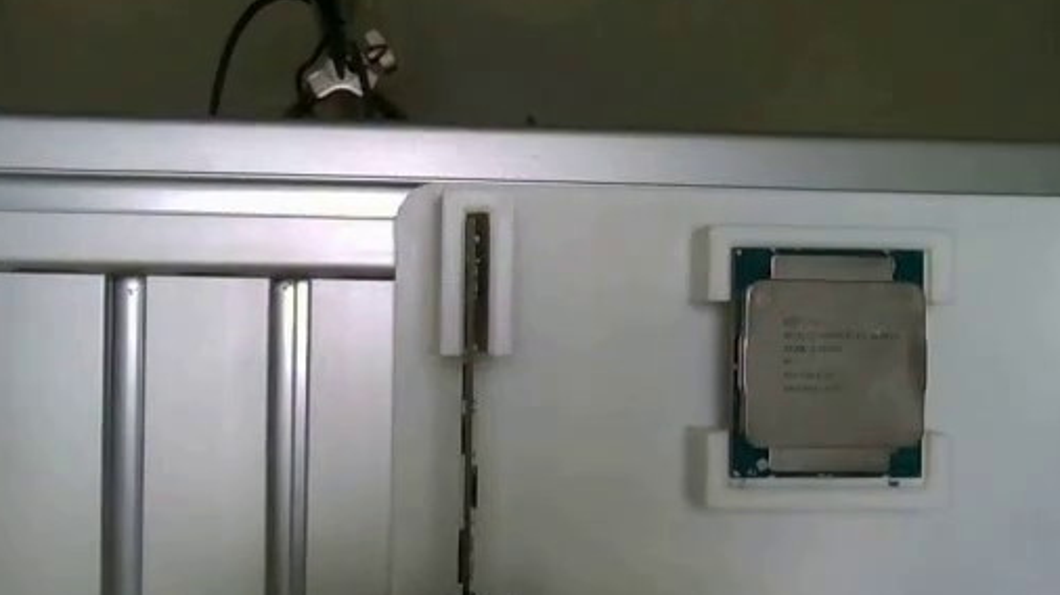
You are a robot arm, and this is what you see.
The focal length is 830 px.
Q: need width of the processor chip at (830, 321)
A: ~4.3 cm
